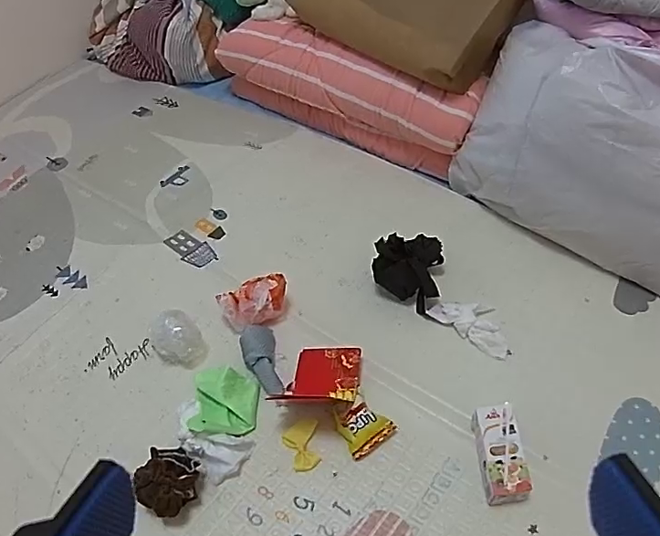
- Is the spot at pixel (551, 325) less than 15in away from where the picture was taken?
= No
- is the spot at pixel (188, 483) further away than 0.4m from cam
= Yes
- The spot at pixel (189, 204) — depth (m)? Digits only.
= 1.000
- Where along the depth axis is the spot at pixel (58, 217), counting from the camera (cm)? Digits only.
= 101.0
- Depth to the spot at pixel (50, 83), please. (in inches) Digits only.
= 56.8
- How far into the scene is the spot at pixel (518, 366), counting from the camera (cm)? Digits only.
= 75.1
